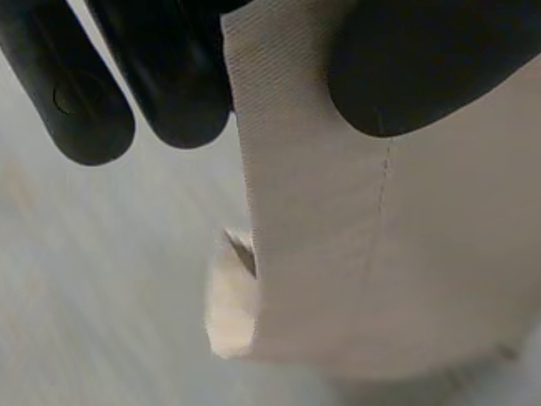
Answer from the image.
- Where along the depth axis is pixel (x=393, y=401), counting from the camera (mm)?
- Approx. 626 millimetres.
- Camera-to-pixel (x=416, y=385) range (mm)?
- Approx. 629 millimetres.
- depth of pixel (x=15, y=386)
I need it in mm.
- Approx. 575 millimetres.
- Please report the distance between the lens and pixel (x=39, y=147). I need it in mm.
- Approx. 591 millimetres.
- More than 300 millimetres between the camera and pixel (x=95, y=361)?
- Yes.
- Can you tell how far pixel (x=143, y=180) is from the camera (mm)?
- Approx. 605 millimetres.
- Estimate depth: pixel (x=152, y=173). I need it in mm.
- Approx. 607 millimetres.
